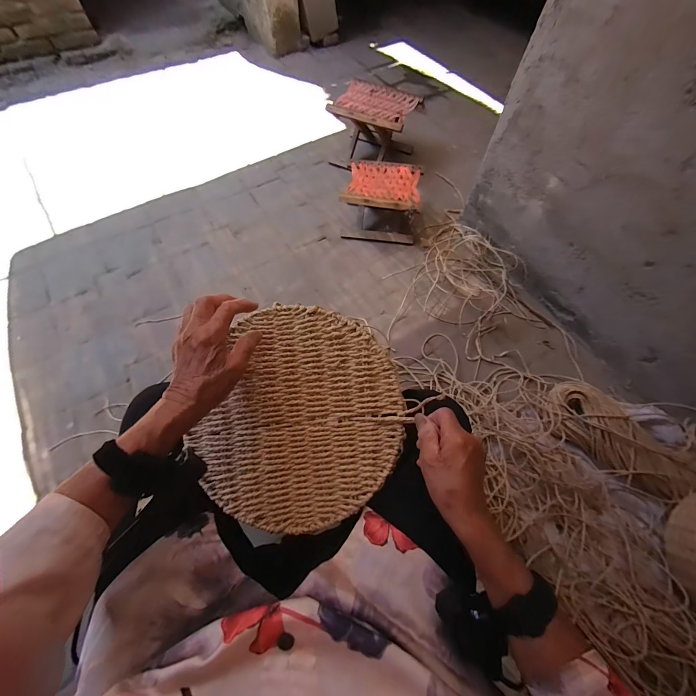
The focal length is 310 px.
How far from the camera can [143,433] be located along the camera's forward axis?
0.290m

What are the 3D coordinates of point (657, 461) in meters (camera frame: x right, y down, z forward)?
(0.808, 0.297, 0.820)

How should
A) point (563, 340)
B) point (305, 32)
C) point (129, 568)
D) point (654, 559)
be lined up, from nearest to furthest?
point (129, 568) → point (654, 559) → point (563, 340) → point (305, 32)

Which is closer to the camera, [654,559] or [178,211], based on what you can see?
[654,559]

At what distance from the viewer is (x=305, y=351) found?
0.416 m

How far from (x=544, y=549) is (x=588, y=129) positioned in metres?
1.024

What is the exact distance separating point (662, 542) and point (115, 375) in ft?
5.262

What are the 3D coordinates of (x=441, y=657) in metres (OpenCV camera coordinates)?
(0.091, 0.302, 0.306)

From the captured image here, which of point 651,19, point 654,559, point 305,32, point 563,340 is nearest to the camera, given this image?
point 651,19

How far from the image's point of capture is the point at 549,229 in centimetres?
97.6

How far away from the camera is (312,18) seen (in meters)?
1.942

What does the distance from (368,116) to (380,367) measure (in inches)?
49.58

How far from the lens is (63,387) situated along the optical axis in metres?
0.946

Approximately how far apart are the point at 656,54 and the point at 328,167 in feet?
3.630

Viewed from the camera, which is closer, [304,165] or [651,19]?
[651,19]

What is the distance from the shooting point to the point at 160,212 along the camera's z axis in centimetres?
127.4

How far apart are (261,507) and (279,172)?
4.770ft

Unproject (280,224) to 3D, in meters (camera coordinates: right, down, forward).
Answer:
(-0.278, -0.510, 1.290)

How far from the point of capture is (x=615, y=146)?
736 millimetres

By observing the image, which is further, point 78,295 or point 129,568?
point 78,295

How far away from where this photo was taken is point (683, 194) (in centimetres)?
67.0

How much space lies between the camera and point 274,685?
23.4cm

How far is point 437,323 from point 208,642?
98.0 centimetres
